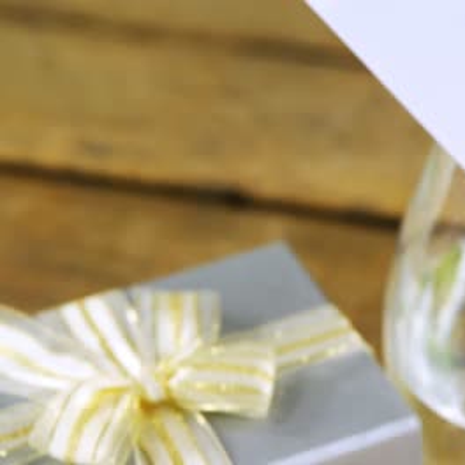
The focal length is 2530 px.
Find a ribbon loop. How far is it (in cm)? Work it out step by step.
Pixel: (226, 379)
Opposite edges: (169, 386), (275, 374)
Span in pixels = √((275 − 169)² + (386 − 374)²) = 107 px
Physical span ≈ 3.4 cm
Depth = focal length × physical span ÷ span in pixels = 2530 × 3.4 ÷ 107 = 80.4 cm
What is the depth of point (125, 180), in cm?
111.0
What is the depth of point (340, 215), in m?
1.087
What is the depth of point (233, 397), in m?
0.807
